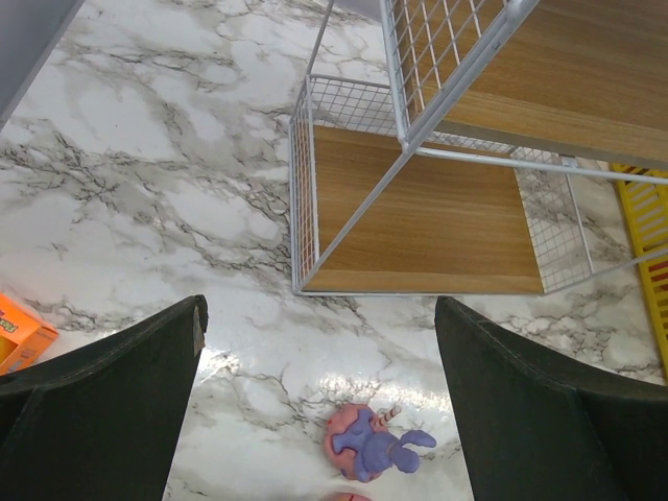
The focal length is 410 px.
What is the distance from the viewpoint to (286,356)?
37.4 centimetres

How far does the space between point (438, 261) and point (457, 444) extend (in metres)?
0.184

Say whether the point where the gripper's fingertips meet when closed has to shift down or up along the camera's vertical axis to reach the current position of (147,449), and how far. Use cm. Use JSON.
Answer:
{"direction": "down", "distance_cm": 3.2}

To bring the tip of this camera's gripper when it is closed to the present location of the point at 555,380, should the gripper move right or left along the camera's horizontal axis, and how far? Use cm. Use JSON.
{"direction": "right", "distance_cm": 4.5}

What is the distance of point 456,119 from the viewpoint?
187 mm

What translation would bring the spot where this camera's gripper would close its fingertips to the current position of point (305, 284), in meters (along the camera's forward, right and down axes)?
(0.213, -0.021, 0.007)

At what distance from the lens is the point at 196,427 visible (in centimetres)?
33.3

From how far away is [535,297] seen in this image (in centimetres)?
48.5

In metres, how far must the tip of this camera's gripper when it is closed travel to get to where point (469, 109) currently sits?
0.119

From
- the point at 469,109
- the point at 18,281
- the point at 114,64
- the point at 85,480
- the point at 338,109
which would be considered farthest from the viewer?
the point at 338,109

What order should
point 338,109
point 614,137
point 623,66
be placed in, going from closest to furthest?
1. point 614,137
2. point 623,66
3. point 338,109

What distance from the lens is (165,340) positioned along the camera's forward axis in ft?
0.385

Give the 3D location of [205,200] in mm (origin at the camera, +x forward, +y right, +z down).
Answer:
(401, -129, -54)

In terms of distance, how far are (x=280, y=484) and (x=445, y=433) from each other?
6.45 inches

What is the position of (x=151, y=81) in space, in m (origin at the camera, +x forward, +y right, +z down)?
(0.427, -0.195, -0.183)

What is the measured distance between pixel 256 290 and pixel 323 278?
0.211 feet

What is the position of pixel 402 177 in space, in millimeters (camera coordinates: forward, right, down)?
(466, 75, -88)

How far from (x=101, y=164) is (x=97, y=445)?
364 millimetres

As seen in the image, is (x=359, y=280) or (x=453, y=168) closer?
(x=359, y=280)

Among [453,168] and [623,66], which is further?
[453,168]

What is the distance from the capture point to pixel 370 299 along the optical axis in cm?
41.9

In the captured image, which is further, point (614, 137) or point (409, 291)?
point (409, 291)

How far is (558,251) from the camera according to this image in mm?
523

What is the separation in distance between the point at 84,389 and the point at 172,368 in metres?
0.042

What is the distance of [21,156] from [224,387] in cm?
27.6

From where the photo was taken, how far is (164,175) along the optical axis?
1.300ft

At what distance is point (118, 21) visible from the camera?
17.26 inches
